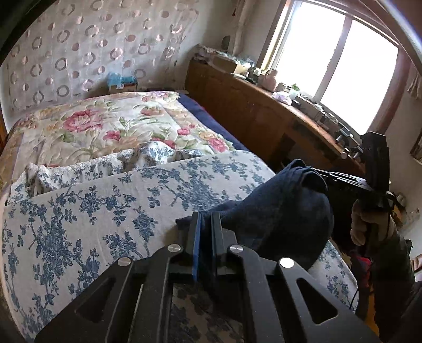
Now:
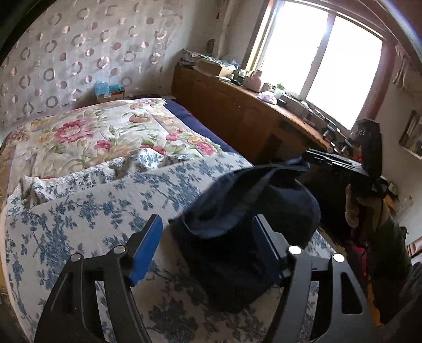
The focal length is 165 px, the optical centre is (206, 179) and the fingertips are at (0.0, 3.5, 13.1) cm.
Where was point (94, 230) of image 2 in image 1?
[94, 226]
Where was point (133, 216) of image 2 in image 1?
[137, 213]
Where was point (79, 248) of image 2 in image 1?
[77, 244]
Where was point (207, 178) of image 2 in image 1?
[219, 176]
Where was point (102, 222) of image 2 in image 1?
[104, 217]
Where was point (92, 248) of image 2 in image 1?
[91, 246]
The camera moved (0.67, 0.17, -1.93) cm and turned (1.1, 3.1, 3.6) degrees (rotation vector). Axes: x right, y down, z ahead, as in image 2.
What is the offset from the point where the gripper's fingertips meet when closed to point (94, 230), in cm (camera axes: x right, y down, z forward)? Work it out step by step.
Same point in image 1: (94, 226)
Lens distortion: too large to triangulate
Estimated depth: about 17.1 cm
Right of the camera: about -14.7 cm
Down from the camera: about 6.8 cm
Offset = (right, down, depth) - fingertips = (-14.7, 6.8, 17.1) - (0.0, 3.5, 13.1) = (-14.7, 3.3, 4.0) cm
Is that point where the fingertips would close? no
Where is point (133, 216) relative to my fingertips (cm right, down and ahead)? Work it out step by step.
Same point in image 1: (137, 213)
Lens distortion: small
Corrected for the turn = (137, 213) rotated by (-1.1, -3.1, -3.6) degrees = (128, 222)
Disparity in y = 222 - 216 = 6 px, too small to triangulate
Estimated depth: about 20.6 cm
Right of the camera: about -10.0 cm
Down from the camera: about 5.1 cm
Offset = (right, down, depth) - fingertips = (-10.0, 5.1, 20.6) - (0.0, 3.5, 13.1) = (-10.0, 1.6, 7.5) cm
Is that point where the fingertips would close? no
